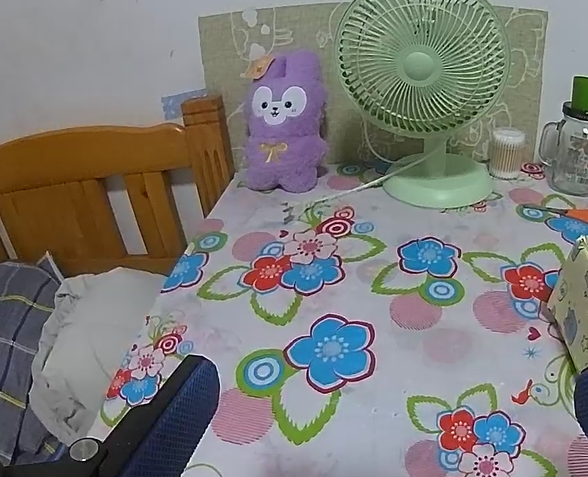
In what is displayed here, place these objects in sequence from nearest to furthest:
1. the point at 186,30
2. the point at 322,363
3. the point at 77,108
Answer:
the point at 322,363 → the point at 186,30 → the point at 77,108

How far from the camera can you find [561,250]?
0.455 m

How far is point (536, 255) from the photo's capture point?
0.455 meters

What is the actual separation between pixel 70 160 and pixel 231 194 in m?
0.393

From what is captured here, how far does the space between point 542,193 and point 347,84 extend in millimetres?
344

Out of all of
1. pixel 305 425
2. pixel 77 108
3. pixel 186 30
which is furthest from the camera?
pixel 77 108

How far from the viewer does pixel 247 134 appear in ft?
2.244

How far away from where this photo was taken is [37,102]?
2.566 feet

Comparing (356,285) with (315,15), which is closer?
(356,285)

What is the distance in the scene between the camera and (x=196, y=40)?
2.244ft

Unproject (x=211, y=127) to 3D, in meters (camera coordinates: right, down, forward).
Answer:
(-0.147, -0.188, 0.715)

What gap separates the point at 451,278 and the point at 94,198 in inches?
28.96

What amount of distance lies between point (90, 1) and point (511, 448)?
2.995 feet

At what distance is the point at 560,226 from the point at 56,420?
2.502 feet

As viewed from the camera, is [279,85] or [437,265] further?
[279,85]

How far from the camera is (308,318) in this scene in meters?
0.430

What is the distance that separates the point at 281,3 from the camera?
63.1cm

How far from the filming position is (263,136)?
25.73 inches

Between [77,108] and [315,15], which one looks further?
[77,108]

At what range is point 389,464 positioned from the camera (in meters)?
0.279

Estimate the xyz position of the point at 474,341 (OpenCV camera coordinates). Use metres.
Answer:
(0.165, 0.097, 0.364)

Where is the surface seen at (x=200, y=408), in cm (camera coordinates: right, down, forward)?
(-2.6, 4.3, 10.4)

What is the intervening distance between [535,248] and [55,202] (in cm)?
93.4
